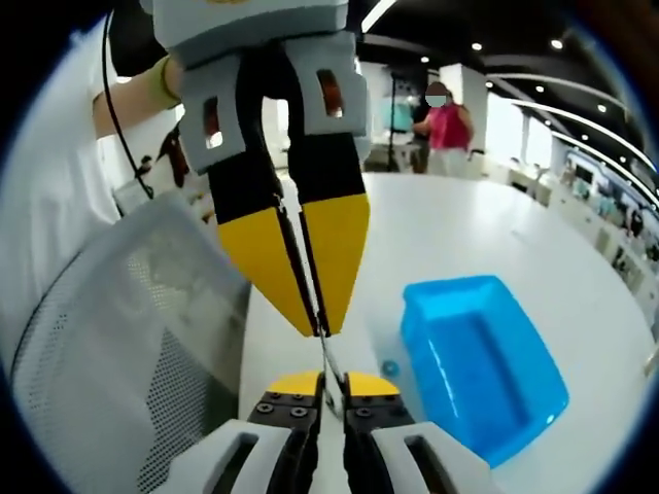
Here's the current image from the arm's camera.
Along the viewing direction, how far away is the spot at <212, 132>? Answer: 62 mm
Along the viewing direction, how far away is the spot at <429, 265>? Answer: 297 mm
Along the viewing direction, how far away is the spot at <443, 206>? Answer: 485 mm
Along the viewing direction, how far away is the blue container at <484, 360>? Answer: 165 mm
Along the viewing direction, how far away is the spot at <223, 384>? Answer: 172 mm
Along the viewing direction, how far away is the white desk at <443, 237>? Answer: 362 mm
